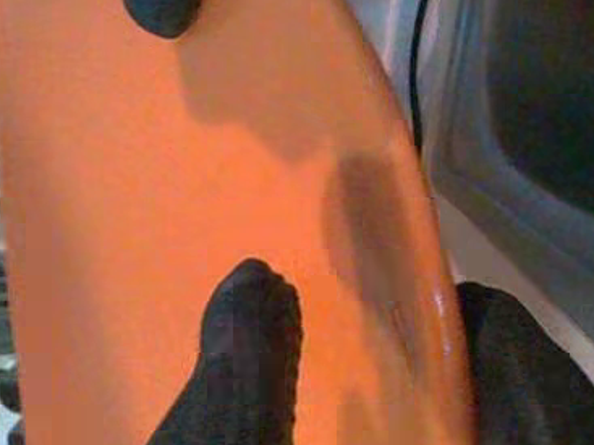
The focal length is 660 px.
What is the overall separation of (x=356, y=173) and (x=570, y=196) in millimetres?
188

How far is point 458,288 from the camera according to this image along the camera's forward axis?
0.292ft

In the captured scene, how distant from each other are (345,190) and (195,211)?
2.44 inches

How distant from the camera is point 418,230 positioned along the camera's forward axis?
8.4cm

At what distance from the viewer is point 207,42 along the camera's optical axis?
0.449ft

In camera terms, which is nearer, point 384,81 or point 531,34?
point 384,81

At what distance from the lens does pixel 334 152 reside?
0.347 feet

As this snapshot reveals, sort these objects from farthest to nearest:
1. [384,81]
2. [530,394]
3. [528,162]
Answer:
[528,162]
[384,81]
[530,394]

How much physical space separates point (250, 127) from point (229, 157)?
0.040 feet

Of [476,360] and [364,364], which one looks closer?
[476,360]

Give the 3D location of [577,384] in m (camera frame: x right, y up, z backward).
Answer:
(0.031, -0.018, -0.069)

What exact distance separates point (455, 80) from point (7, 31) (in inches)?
10.65

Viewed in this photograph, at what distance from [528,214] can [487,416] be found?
8.41 inches

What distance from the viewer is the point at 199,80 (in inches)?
5.67

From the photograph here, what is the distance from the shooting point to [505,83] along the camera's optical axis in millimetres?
359

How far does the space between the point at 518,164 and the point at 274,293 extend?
25.1cm

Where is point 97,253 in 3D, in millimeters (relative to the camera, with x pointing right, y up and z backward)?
(-63, -10, -207)

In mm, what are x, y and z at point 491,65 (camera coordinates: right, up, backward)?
(108, 86, -366)

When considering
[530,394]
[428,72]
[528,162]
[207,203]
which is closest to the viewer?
[530,394]

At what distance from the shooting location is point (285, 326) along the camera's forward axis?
0.273ft

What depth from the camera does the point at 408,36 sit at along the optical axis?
455 millimetres

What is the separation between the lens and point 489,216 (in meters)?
0.317

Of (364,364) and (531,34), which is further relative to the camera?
(531,34)
